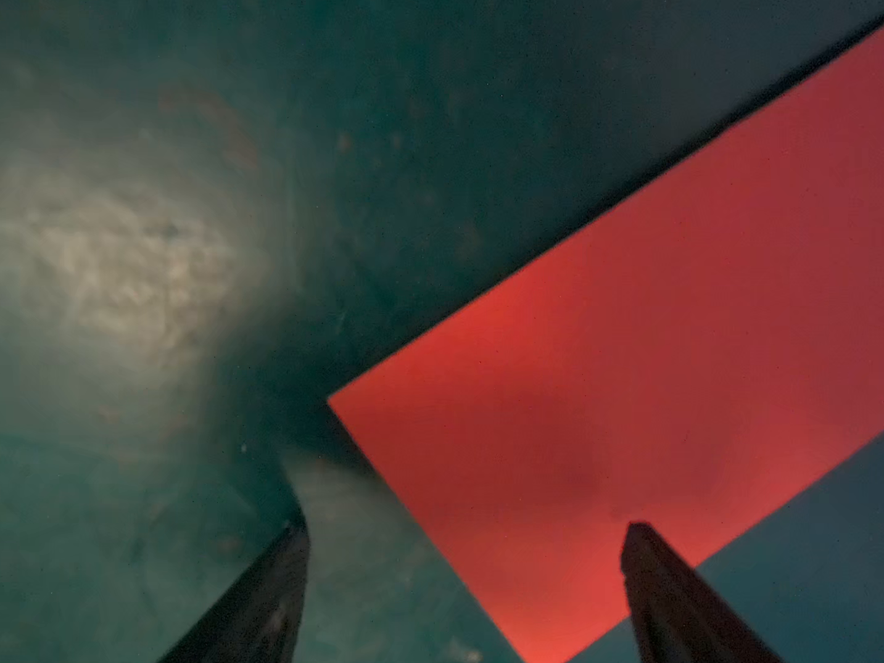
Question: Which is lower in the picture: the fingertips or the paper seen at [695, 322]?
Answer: the fingertips

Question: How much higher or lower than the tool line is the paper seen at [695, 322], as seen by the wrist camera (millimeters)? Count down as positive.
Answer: -43

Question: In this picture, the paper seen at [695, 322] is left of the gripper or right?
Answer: right

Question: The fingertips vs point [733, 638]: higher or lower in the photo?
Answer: higher

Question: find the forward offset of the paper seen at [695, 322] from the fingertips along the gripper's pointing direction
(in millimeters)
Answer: 24

